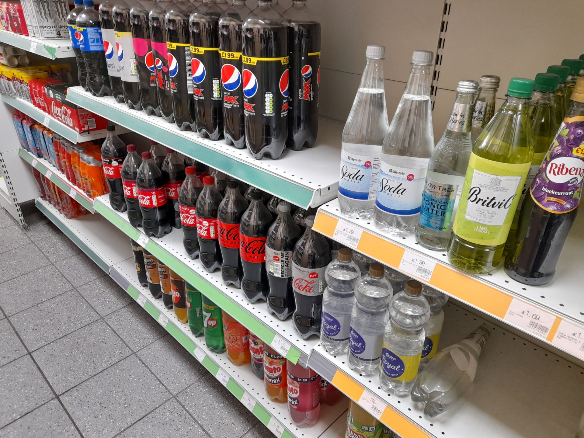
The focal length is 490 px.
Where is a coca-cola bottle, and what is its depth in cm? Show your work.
Position in the image: (309, 279)
Edge pixels: (305, 338), (313, 215)
Span in pixels = √((313 − 305)² + (338 − 215)²) = 123 px
Actual span ≈ 26.9 cm
Distance = focal length × actual span ÷ span in pixels = 490 × 26.9 ÷ 123 = 107.2 cm
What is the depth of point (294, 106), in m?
1.073
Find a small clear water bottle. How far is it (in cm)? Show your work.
Position in the image: (364, 140)
Edge pixels: (354, 213), (377, 45)
Span in pixels = √((377 − 354)² + (213 − 45)²) = 170 px
Actual span ≈ 29.6 cm
Distance = focal length × actual span ÷ span in pixels = 490 × 29.6 ÷ 170 = 85.3 cm
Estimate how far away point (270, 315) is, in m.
1.217
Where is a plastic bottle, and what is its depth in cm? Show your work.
Position in the image: (406, 152)
Edge pixels: (392, 234), (425, 50)
Span in pixels = √((425 − 392)² + (234 − 50)²) = 187 px
Actual span ≈ 30.1 cm
Distance = focal length × actual span ÷ span in pixels = 490 × 30.1 ÷ 187 = 78.9 cm
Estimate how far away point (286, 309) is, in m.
1.187
